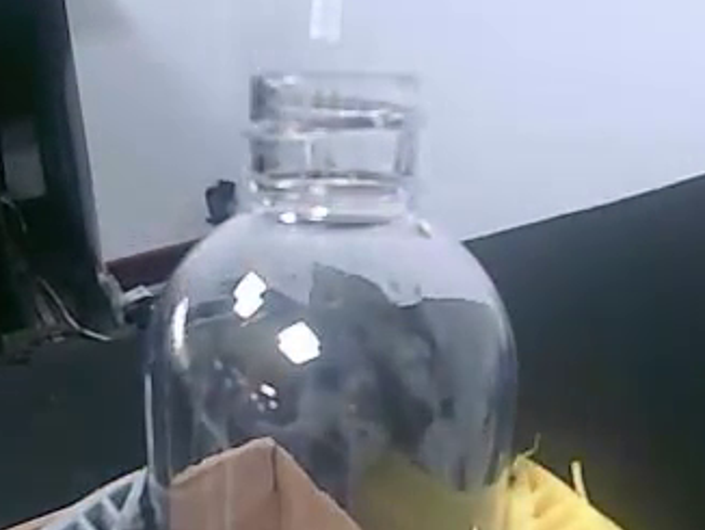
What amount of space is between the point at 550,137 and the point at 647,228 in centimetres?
41.9

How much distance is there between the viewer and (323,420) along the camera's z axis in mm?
103

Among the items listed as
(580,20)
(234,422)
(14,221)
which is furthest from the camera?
(14,221)

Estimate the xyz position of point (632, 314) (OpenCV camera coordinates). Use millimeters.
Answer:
(163, 29, 586)

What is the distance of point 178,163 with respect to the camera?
190.8 centimetres

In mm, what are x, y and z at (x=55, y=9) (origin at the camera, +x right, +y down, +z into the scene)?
(-511, -438, 1687)

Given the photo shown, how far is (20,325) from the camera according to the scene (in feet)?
6.103

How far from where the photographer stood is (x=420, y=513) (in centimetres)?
10.7

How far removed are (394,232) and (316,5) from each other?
141.6cm

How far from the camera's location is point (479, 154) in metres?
1.208

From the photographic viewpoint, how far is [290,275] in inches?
4.16

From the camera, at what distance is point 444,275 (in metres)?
0.109

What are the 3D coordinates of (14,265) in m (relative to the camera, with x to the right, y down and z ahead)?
(-0.644, -0.001, 1.836)

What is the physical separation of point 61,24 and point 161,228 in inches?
17.76

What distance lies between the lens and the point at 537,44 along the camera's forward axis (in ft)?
3.530

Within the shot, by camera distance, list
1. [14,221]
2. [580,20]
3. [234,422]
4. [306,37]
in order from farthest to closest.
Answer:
[14,221] → [306,37] → [580,20] → [234,422]

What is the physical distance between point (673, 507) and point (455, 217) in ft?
2.841

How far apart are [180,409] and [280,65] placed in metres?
1.574

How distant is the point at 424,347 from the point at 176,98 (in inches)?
70.49

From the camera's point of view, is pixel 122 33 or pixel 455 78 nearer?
pixel 455 78

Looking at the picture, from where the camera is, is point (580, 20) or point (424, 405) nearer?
point (424, 405)

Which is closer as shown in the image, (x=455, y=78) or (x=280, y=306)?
(x=280, y=306)

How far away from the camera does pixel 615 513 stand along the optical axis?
436 mm
